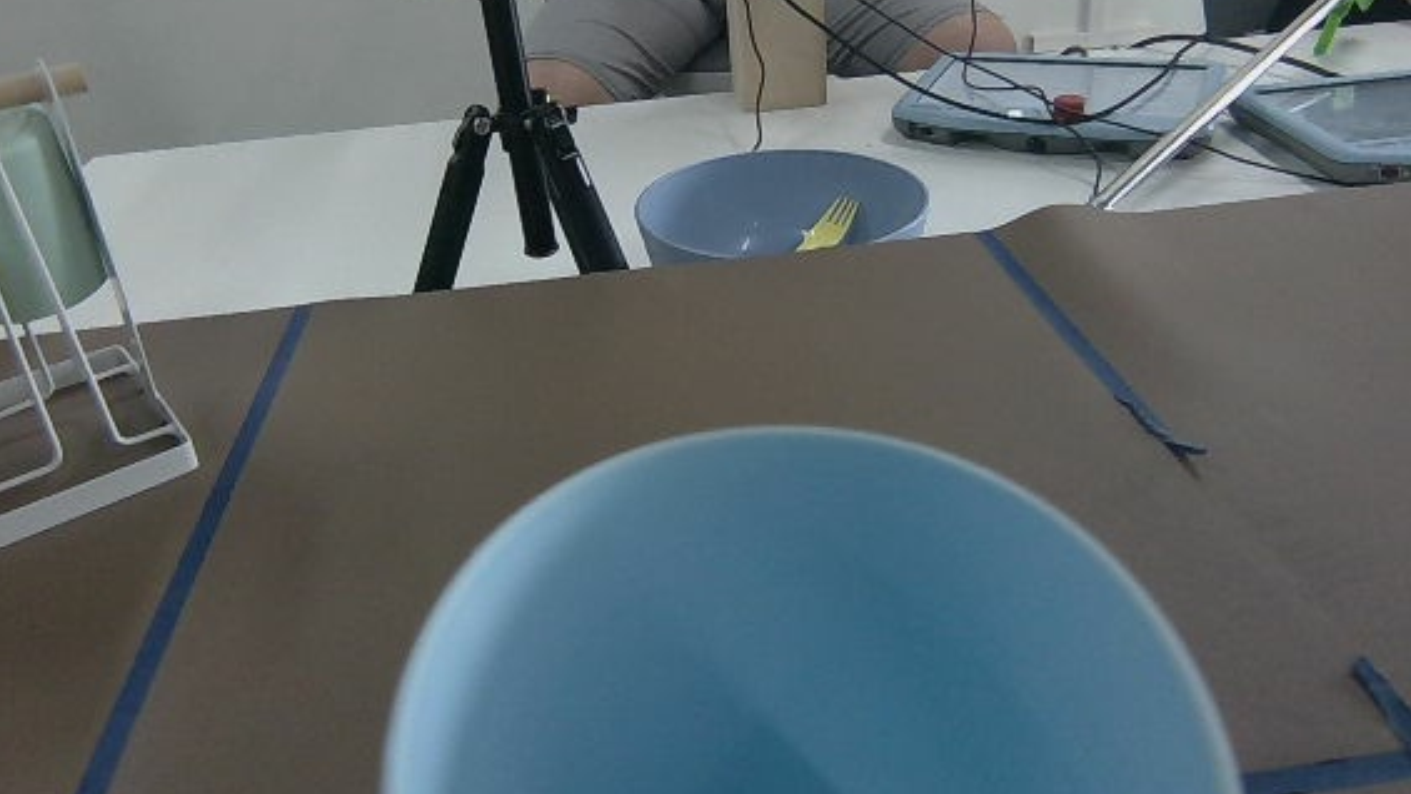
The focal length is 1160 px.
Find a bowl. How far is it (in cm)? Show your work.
Pixel: (747, 205)
Opposite edges: (638, 219), (923, 183)
Span in pixels = sqrt((923 - 638)^2 + (219 - 183)^2) = 287 px
Physical span ≈ 19.7 cm
Depth = focal length * physical span / span in pixels = 1160 * 19.7 / 287 = 79.6 cm
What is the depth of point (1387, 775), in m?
0.335
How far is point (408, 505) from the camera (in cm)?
48.7
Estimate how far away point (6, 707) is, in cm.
39.6
